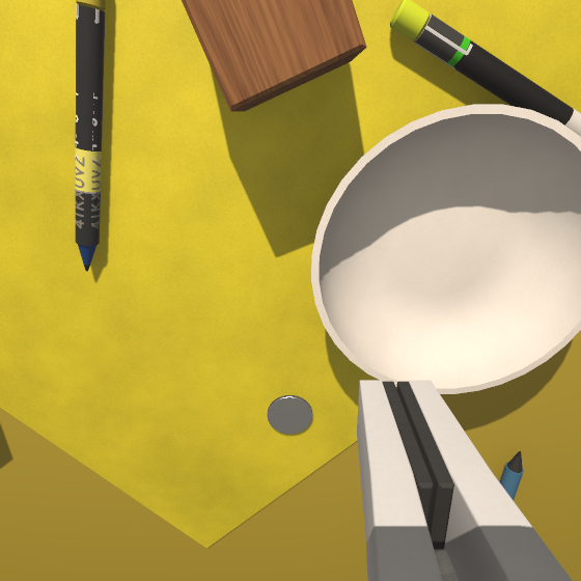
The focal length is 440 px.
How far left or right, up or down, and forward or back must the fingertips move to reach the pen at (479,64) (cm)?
4.7 centimeters to the right, 7.8 centimeters up and 10.1 centimeters forward
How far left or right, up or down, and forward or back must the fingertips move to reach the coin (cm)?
2.3 centimeters to the left, 8.7 centimeters down and 11.4 centimeters forward
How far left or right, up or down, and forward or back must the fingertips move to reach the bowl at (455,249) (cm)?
5.1 centimeters to the right, 0.6 centimeters up and 10.9 centimeters forward
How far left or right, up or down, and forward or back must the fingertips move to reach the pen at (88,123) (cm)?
10.2 centimeters to the left, 5.8 centimeters up and 10.2 centimeters forward
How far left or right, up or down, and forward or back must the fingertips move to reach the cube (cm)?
2.8 centimeters to the left, 8.0 centimeters up and 6.6 centimeters forward
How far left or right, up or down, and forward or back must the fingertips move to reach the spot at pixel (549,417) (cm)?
11.6 centimeters to the right, 9.0 centimeters down and 11.7 centimeters forward
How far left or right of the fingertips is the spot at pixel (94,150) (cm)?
10.2 centimeters to the left
